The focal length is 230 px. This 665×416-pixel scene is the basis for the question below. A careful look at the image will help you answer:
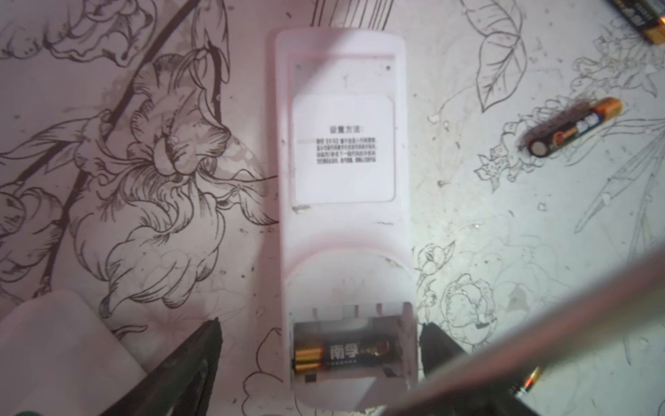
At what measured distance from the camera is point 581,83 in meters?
0.121

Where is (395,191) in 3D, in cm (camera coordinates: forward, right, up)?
(9.8, 3.2, 0.5)

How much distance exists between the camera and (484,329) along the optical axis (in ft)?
0.381

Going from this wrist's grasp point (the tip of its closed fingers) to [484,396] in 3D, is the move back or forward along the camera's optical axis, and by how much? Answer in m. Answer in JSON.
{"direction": "back", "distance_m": 0.034}

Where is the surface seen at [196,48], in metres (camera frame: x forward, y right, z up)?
(0.106, -0.056, 0.066)

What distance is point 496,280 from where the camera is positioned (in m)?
0.117

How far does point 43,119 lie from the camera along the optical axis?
0.101 metres

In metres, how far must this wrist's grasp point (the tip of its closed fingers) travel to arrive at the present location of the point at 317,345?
0.008

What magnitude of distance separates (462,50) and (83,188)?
0.186 m

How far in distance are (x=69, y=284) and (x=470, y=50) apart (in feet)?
0.695

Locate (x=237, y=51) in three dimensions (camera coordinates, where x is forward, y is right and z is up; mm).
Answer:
(107, -37, 65)

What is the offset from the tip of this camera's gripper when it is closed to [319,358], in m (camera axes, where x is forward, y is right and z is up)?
(0.004, 0.001, -0.010)

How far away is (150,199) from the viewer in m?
0.104

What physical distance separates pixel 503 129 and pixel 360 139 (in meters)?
0.079

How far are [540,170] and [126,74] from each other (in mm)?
203

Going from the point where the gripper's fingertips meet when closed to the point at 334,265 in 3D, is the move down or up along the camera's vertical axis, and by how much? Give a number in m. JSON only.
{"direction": "up", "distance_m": 0.027}

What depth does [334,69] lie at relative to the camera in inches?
3.77

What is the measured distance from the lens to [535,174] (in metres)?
0.119

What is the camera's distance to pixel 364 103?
9.6 cm

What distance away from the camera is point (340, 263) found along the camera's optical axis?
0.095 metres

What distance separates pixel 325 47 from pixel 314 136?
3.5 cm

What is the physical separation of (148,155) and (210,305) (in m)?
0.069
